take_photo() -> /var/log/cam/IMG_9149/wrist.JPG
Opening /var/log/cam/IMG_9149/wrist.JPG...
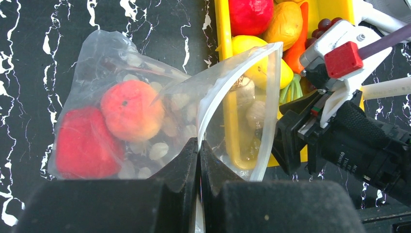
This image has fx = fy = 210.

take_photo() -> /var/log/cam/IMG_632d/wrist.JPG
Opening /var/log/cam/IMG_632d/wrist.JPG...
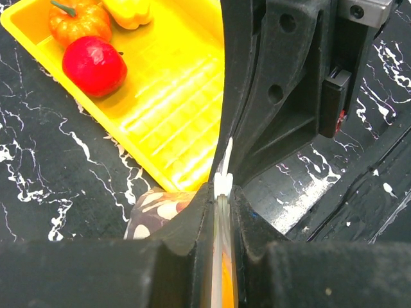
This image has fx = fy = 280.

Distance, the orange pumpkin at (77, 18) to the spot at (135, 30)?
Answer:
0.090 metres.
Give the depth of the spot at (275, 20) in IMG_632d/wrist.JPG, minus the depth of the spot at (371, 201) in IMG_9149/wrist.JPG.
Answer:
-0.312 metres.
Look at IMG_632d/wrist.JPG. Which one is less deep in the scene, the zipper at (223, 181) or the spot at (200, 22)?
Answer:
The zipper at (223, 181).
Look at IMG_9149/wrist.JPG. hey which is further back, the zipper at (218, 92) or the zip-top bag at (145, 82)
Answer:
The zip-top bag.
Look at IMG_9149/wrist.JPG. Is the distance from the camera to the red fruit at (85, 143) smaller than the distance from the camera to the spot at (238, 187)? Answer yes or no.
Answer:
No.
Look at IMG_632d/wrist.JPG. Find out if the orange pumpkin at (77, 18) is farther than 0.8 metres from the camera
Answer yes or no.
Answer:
No.
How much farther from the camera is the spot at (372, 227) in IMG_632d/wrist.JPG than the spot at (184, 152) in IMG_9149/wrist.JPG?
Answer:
0.280 metres.
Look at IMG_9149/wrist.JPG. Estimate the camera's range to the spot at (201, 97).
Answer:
0.146 metres.
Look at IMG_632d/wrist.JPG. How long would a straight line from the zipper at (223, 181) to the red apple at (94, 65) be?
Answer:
0.300 metres.
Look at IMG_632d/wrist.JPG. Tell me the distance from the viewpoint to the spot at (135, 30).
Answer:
0.461 metres.
